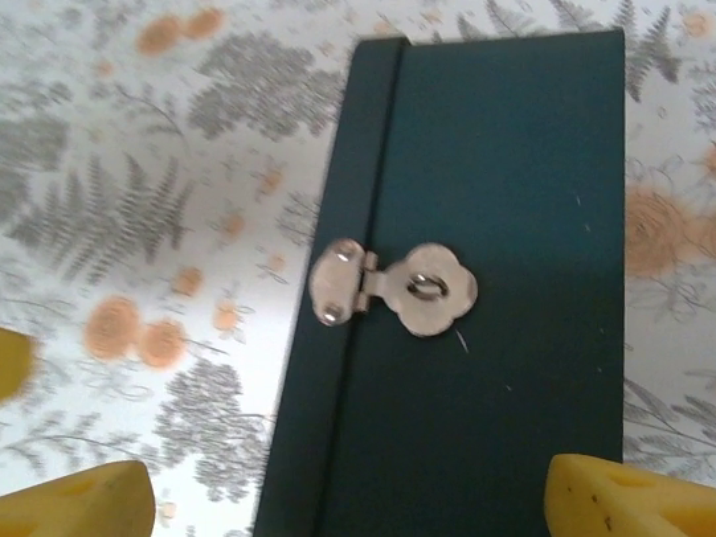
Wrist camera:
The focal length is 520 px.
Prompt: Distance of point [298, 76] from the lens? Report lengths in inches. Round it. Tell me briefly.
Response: Roughly 13 in.

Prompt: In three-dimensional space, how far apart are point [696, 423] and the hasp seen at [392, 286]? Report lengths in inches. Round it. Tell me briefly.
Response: approx 6 in

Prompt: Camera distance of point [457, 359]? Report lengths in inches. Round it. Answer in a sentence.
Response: That's 5 in.

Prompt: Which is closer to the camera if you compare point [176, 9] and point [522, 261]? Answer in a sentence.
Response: Point [522, 261] is closer.

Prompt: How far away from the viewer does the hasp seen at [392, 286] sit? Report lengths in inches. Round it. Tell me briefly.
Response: About 5 in.

